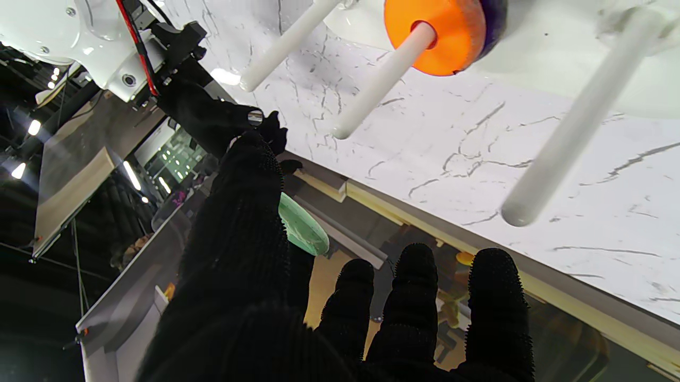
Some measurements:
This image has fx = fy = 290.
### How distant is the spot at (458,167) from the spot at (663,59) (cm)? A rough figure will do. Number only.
22

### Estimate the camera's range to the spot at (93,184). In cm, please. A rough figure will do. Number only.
162

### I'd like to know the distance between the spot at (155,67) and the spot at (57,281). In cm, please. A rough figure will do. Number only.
439

